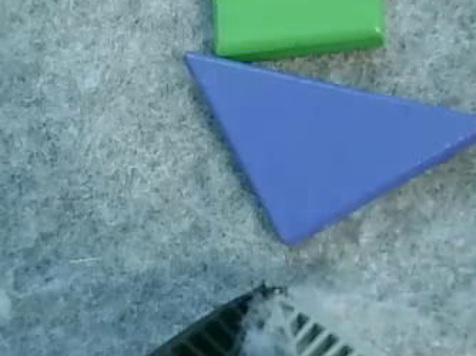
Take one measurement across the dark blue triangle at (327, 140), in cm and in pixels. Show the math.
True span ≈ 3.1 cm
Edge pixels: (306, 238), (339, 87)
Apparent span = √((339 - 306)² + (238 - 87)²) = 155 px
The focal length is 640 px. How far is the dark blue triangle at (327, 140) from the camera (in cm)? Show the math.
Distance = focal length × true span / apparent span = 640 × 3.1 / 155 = 12.8 cm
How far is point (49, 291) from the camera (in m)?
0.144
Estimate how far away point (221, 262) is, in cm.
13.7
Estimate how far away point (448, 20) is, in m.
0.133
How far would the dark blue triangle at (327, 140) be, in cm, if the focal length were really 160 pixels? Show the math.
Distance = focal length × true span / apparent span = 160 × 3.1 / 155 = 3.2 cm
